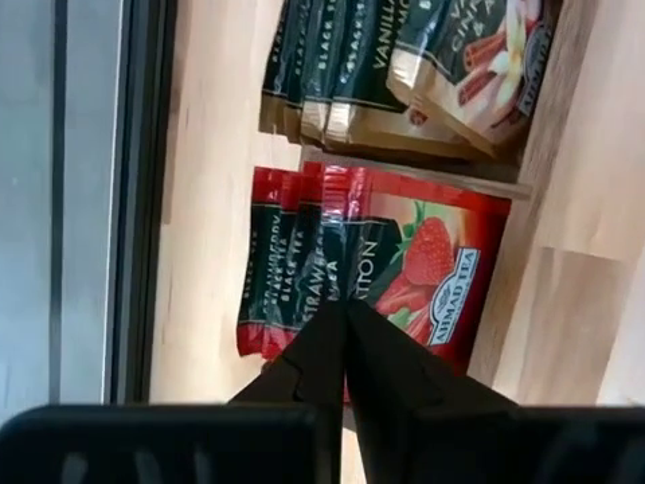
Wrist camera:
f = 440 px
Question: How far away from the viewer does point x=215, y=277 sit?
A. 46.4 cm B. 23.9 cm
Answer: B

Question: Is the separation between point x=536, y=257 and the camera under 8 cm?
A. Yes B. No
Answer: B

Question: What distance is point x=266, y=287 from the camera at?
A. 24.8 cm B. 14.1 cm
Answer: B

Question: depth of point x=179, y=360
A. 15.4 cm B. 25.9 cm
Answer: B

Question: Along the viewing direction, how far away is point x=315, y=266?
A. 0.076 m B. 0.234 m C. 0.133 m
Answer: C

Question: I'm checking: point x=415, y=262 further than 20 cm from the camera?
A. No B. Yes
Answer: A

